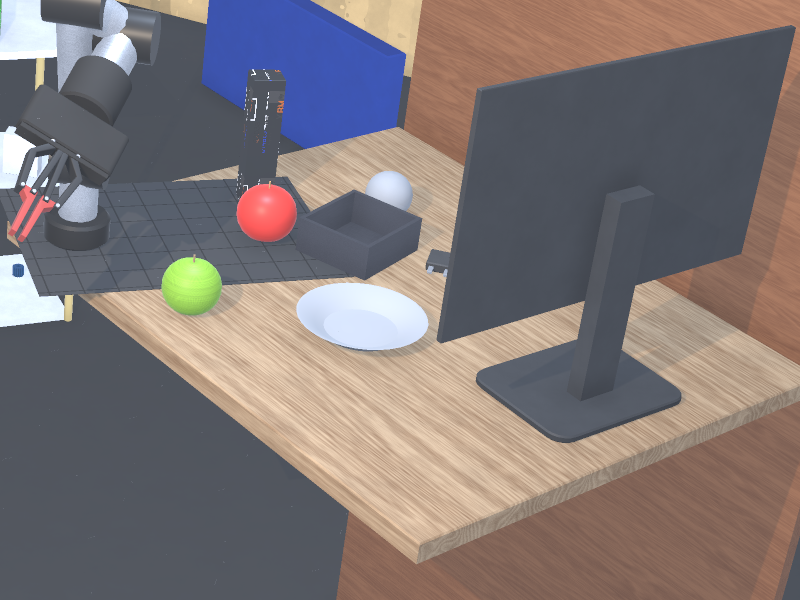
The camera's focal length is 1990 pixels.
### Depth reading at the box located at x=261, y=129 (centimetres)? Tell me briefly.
I'd estimate 271 centimeters.

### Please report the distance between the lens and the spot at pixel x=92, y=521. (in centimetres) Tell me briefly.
Close to 367 centimeters.

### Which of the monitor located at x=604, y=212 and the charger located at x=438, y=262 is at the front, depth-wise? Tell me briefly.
It looks like the monitor is nearer.

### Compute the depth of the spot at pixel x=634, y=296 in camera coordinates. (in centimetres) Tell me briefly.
It's 268 centimeters away.

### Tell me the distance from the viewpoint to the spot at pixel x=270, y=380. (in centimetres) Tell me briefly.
It's about 237 centimeters away.

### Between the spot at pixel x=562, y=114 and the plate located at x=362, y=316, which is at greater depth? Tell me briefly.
The more distant is the plate located at x=362, y=316.

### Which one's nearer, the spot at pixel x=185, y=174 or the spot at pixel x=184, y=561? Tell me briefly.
The spot at pixel x=184, y=561 is closer to the camera.

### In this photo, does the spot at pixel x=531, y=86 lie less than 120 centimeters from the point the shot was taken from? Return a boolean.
False

